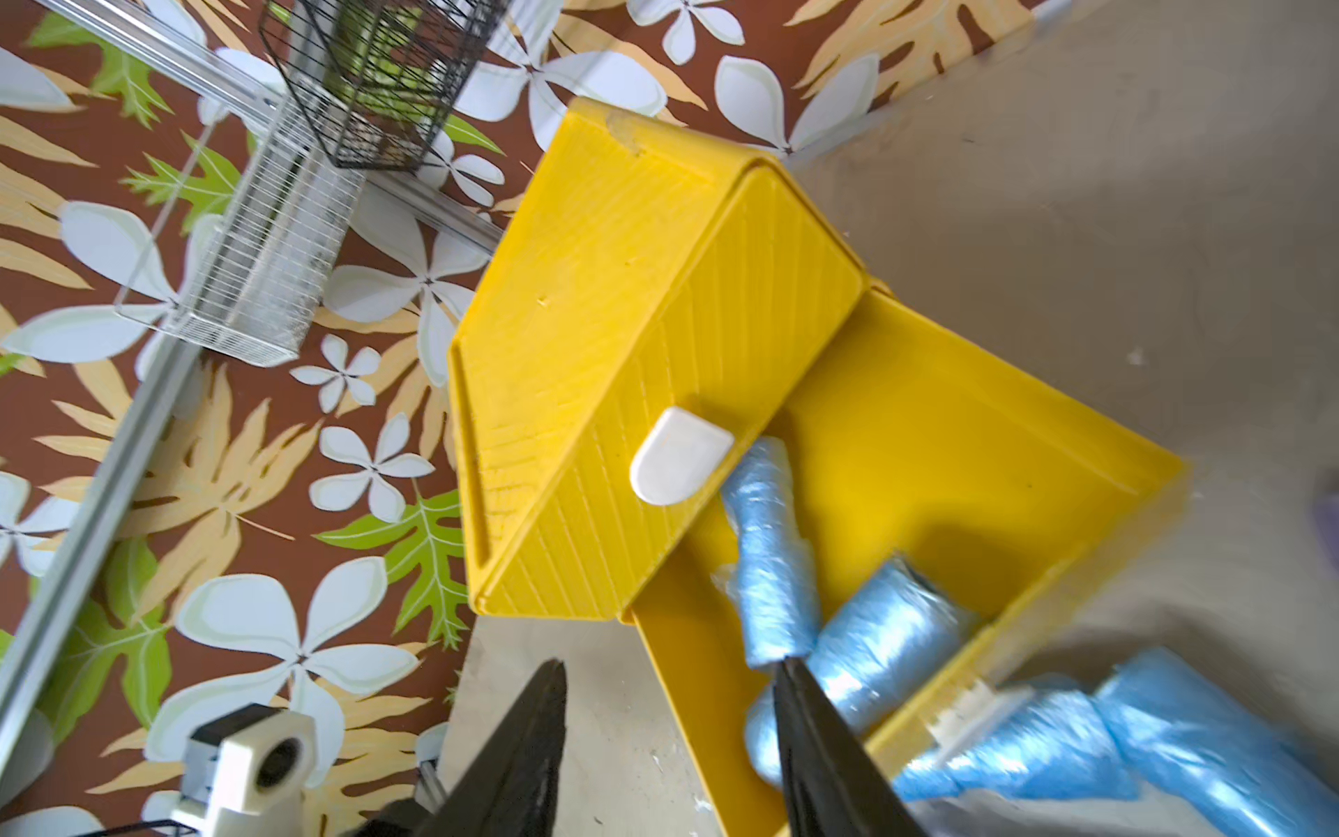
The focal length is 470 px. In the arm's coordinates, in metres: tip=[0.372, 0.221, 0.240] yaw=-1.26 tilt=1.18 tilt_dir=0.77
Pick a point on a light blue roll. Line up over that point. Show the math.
Light blue roll: pixel (899, 629)
Where the gripper would land: (920, 694)
Offset right in the image ~ 0.000 m
Offset up in the image ~ 0.019 m
Image right, in the arm's axes = (cos(yaw), sin(yaw)) = (cos(-1.26), sin(-1.26)) = (0.306, -0.952)
Image up, in the arm's axes = (-sin(yaw), cos(yaw)) = (0.952, 0.306)
Move = offset right * image right + offset up * image up = 0.000 * (0.306, -0.952) + 0.019 * (0.952, 0.306) = (0.018, 0.006) m
Target = tip + move = (0.372, 0.221) + (0.018, 0.006) = (0.390, 0.227) m
Distance to move = sqrt(0.018**2 + 0.006**2) = 0.019 m
Lined up before moving (within 0.02 m)? 0.019 < 0.02, so yes
